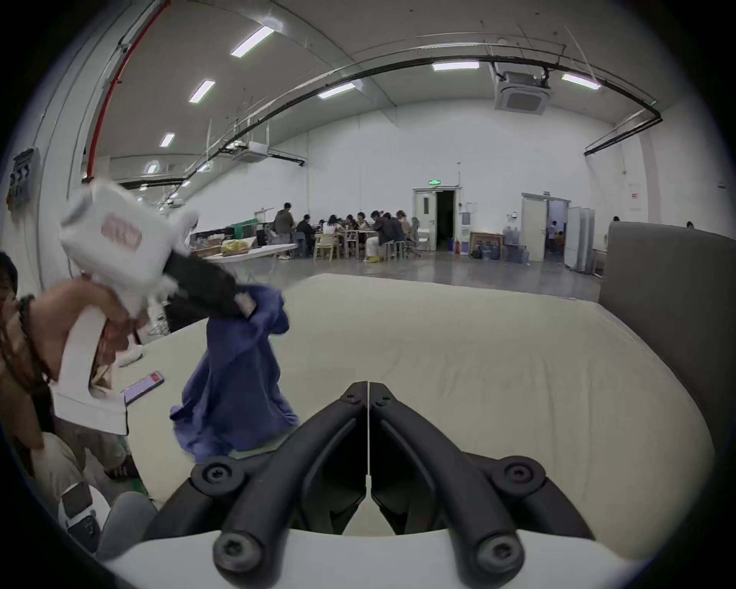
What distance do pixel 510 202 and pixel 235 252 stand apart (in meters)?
7.31

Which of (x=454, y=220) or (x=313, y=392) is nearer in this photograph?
(x=313, y=392)

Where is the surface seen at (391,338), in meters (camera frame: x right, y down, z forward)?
(0.076, 0.138, 0.688)

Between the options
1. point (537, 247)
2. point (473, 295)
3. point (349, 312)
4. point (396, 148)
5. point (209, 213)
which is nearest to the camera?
point (349, 312)

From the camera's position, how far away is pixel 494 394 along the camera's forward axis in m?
0.40

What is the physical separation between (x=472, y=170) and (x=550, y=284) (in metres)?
4.38

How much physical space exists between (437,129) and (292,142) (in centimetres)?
619.6

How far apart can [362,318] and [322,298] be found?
13.38 inches

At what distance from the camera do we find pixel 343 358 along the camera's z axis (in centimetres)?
58.7

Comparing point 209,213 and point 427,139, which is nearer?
point 427,139

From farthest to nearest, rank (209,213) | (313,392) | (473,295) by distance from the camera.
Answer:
(209,213) > (473,295) > (313,392)

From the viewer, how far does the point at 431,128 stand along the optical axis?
5.71m

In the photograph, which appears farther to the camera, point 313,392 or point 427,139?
point 427,139

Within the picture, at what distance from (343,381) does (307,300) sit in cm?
65.2

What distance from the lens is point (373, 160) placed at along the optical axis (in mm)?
6881

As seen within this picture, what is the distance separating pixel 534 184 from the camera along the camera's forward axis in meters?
4.92

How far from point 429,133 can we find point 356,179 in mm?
3151

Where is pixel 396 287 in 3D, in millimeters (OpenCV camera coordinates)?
(167, -46, 1256)

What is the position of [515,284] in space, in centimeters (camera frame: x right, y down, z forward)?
(274.0, -19.7, 344.6)

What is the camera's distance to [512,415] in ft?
1.10

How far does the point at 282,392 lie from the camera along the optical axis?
448 mm

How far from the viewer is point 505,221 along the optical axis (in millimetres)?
5714

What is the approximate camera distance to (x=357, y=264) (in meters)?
5.03
